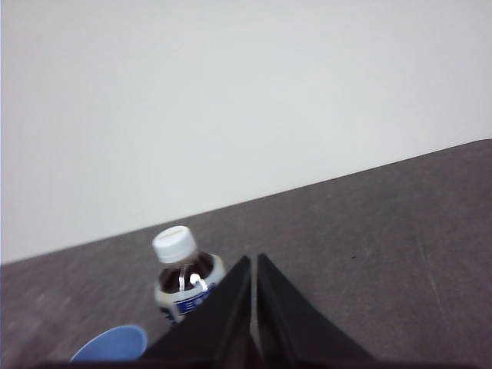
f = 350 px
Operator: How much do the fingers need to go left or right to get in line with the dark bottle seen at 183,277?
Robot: left by 54 mm
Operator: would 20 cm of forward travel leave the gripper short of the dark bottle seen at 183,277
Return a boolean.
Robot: false
